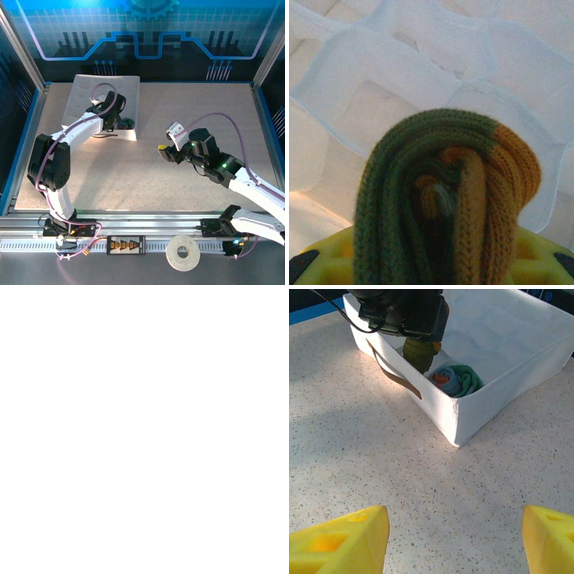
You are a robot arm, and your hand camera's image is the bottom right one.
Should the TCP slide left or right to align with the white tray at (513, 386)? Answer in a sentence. In this image, the white tray at (513, 386) sits on the gripper's right.
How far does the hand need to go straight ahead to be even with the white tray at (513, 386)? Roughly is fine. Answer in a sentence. Looking down the gripper's axis, the fingertips are behind the white tray at (513, 386) by 12in.
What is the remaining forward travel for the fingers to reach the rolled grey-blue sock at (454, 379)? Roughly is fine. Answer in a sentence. Depth-wise, along the approach, the rolled grey-blue sock at (454, 379) lies in front of the fingers by 10in.
